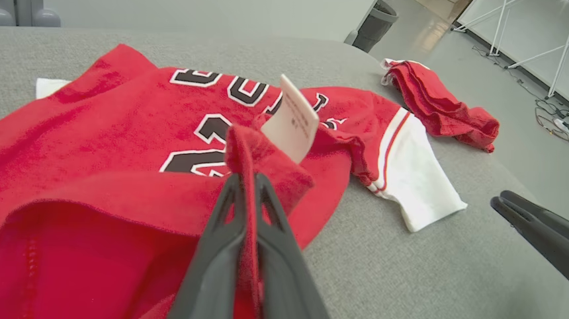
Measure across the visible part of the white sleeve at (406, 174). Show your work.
Real size ≈ 8.2 cm
Endpoints: (390, 145), (432, 222)
Apparent size = √((432 - 390)² + (222 - 145)²) = 88 px
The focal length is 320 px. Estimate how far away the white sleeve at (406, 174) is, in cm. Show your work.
Distance = focal length × real size / apparent size = 320 × 8.2 / 88 = 29.8 cm
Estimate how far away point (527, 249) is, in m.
0.343
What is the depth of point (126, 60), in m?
0.228
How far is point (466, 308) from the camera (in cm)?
25.2
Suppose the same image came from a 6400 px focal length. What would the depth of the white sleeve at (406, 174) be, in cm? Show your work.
Distance = focal length × real size / apparent size = 6400 × 8.2 / 88 = 596.4 cm
